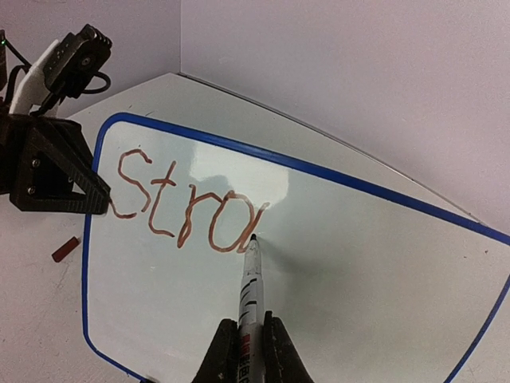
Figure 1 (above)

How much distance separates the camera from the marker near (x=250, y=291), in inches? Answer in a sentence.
Looking through the camera, the marker near (x=250, y=291) is about 4.0 inches away.

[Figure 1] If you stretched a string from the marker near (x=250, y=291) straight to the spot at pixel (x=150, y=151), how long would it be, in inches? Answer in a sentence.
The straight-line distance between the marker near (x=250, y=291) and the spot at pixel (x=150, y=151) is 3.8 inches.

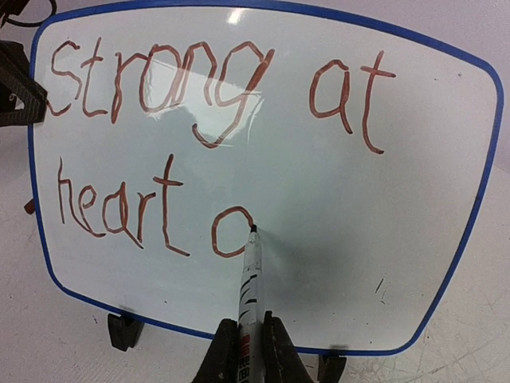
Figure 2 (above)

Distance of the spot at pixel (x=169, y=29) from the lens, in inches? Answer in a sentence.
The camera sees the spot at pixel (x=169, y=29) at a depth of 4.7 inches.

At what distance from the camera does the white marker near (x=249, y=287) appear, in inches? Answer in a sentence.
The white marker near (x=249, y=287) has a depth from the camera of 4.3 inches.

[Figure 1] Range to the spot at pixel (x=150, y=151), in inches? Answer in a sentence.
The range from the camera to the spot at pixel (x=150, y=151) is 5.9 inches.

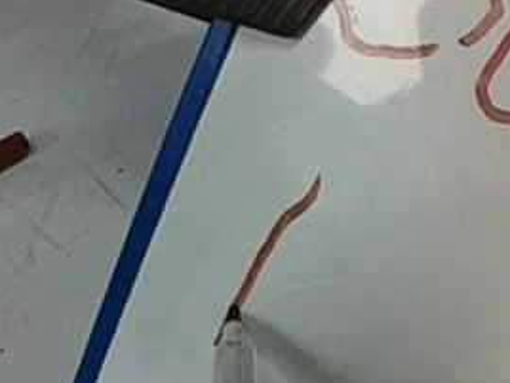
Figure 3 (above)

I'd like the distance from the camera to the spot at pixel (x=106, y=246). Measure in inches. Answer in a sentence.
The photo places the spot at pixel (x=106, y=246) at a depth of 10.1 inches.

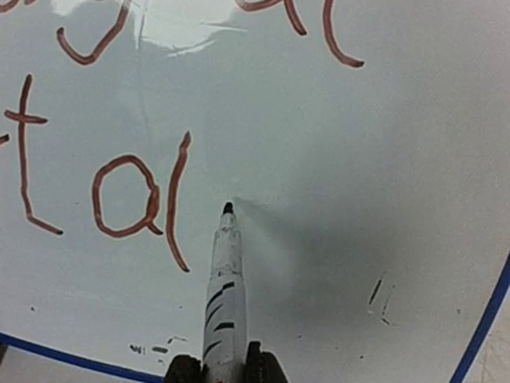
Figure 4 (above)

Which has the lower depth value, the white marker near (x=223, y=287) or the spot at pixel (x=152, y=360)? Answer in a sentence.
Between the white marker near (x=223, y=287) and the spot at pixel (x=152, y=360), the lens is nearest to the white marker near (x=223, y=287).

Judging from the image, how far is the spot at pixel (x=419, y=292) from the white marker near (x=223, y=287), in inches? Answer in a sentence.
The spot at pixel (x=419, y=292) and the white marker near (x=223, y=287) sit about 3.4 inches from each other.

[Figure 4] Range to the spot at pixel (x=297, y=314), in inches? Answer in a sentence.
The depth of the spot at pixel (x=297, y=314) is 6.8 inches.

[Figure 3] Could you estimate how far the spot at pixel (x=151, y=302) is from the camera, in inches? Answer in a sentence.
The spot at pixel (x=151, y=302) lies at roughly 6.0 inches from the camera.

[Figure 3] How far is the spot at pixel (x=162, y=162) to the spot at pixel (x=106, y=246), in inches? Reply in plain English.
Straight-line distance, the spot at pixel (x=162, y=162) to the spot at pixel (x=106, y=246): 4.9 inches.

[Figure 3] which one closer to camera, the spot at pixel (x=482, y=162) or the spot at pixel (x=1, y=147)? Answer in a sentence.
When the spot at pixel (x=482, y=162) and the spot at pixel (x=1, y=147) are compared by distance to the camera, the closer is the spot at pixel (x=482, y=162).

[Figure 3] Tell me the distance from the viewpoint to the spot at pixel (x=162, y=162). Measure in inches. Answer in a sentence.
The distance from the camera to the spot at pixel (x=162, y=162) is 5.6 inches.

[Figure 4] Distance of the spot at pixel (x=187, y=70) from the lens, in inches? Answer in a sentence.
Looking through the camera, the spot at pixel (x=187, y=70) is about 5.5 inches away.

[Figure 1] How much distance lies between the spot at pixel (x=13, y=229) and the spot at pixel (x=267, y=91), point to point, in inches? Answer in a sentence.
The straight-line distance between the spot at pixel (x=13, y=229) and the spot at pixel (x=267, y=91) is 23.2 inches.

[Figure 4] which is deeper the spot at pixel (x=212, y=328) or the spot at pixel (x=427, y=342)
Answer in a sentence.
Given the spot at pixel (x=212, y=328) and the spot at pixel (x=427, y=342), the farther one from the lens is the spot at pixel (x=427, y=342).

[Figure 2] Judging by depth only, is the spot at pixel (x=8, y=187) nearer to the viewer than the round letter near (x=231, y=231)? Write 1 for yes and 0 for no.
0

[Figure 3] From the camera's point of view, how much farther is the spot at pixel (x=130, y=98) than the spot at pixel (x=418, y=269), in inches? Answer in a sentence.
The spot at pixel (x=130, y=98) is more remote from the camera than the spot at pixel (x=418, y=269) by 7.0 inches.

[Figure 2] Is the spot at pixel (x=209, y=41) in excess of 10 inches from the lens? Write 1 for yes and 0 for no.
0

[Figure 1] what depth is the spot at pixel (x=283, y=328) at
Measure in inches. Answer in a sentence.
The photo places the spot at pixel (x=283, y=328) at a depth of 3.3 inches.

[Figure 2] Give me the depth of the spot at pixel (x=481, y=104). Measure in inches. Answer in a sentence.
The range from the camera to the spot at pixel (x=481, y=104) is 4.3 inches.

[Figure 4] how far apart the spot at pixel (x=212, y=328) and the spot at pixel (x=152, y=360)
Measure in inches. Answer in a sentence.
The direct distance between the spot at pixel (x=212, y=328) and the spot at pixel (x=152, y=360) works out to 3.8 inches.

